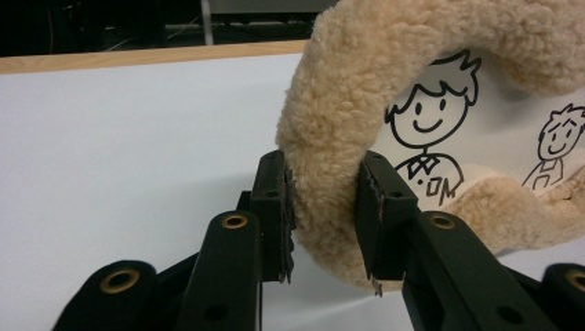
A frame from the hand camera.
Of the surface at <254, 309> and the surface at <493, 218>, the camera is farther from the surface at <493, 218>.
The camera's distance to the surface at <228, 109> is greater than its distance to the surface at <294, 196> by 7 in.
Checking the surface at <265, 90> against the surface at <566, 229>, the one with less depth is the surface at <566, 229>.
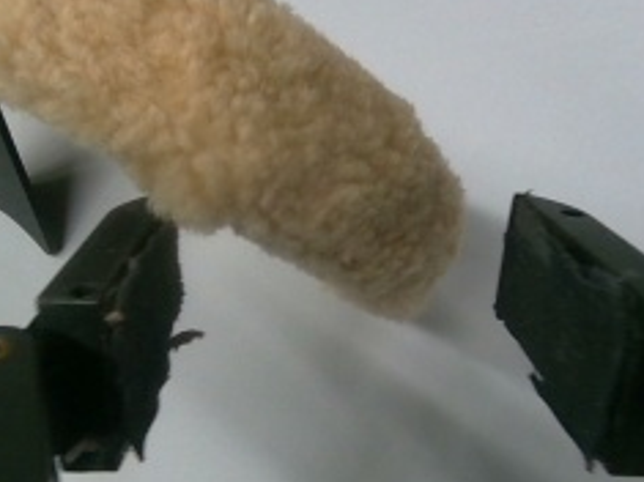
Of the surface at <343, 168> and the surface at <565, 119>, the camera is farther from the surface at <565, 119>.
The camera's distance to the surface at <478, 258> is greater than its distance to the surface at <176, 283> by 3 in.
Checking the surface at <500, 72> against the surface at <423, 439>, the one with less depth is the surface at <423, 439>.
